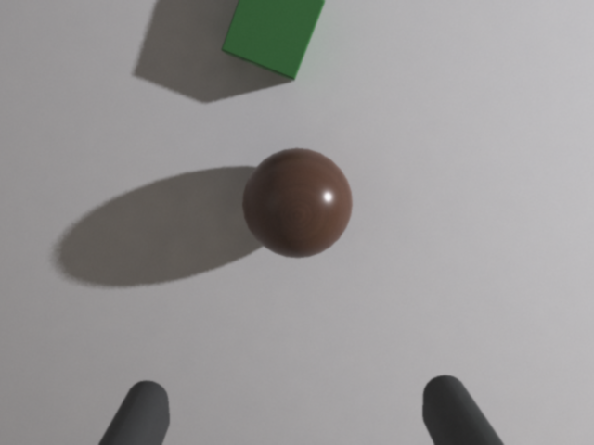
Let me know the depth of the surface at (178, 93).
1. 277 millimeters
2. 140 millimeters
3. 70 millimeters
1
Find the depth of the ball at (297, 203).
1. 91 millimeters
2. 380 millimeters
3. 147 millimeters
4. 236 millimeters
4
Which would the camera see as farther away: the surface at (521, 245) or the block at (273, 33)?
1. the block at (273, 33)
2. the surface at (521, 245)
2
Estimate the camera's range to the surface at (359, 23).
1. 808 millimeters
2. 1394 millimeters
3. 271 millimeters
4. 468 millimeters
3
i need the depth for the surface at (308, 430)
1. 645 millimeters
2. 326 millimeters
2
